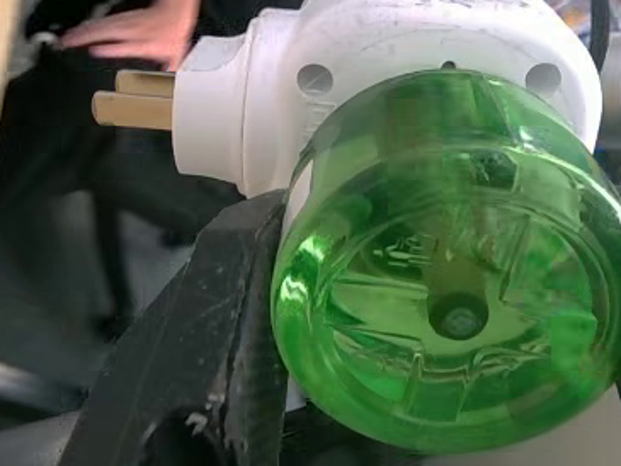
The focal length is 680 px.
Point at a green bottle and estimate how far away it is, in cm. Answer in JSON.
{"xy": [458, 288], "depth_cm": 7.5}
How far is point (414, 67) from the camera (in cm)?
10.3
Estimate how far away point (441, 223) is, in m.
0.07
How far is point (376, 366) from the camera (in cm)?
7.9
